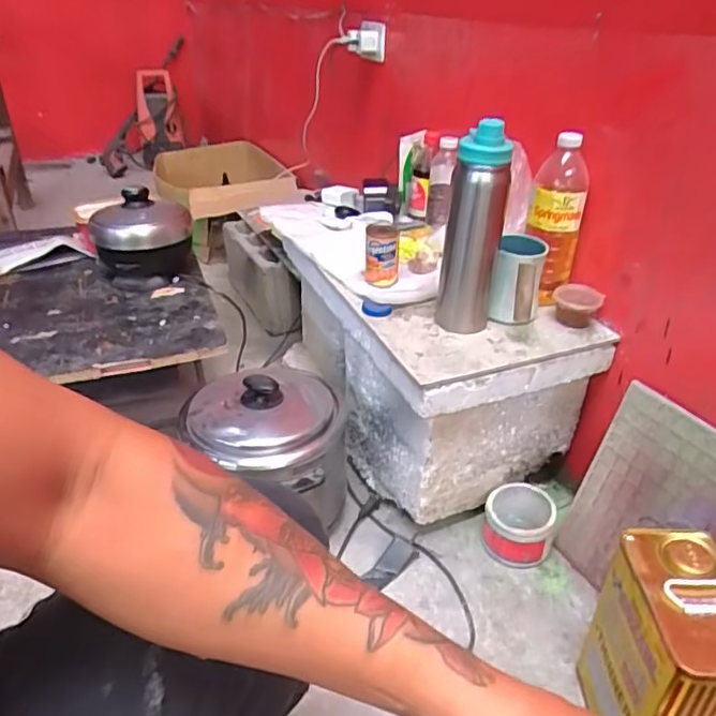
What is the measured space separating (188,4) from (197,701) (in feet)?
7.787

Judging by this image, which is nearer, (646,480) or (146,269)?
(646,480)

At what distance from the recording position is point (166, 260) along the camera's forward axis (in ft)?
3.590

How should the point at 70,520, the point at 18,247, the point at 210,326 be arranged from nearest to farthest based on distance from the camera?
the point at 70,520 → the point at 210,326 → the point at 18,247

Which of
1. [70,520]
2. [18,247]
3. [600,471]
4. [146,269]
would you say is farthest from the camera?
[18,247]

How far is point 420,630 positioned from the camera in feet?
0.980

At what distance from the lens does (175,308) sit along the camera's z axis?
3.430ft

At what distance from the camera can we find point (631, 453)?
84.5 centimetres

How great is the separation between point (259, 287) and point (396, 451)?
725 mm

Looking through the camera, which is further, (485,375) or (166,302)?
(166,302)

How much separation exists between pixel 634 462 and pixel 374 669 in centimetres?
66.6

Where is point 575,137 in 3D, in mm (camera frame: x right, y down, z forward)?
(300, -304, 834)

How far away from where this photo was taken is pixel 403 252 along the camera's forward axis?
3.448ft

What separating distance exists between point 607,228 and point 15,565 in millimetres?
848

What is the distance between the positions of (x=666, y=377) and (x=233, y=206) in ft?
4.434

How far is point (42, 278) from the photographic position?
3.610 feet

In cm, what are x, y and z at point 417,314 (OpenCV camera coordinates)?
(9.0, -6.5, 90.9)

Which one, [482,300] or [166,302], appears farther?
[166,302]

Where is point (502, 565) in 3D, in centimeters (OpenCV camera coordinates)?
(22.0, 31.6, 92.1)

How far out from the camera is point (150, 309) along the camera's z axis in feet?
3.388

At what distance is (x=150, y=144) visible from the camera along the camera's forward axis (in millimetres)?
2435

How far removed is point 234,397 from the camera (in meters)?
0.922

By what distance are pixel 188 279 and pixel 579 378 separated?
69.4cm
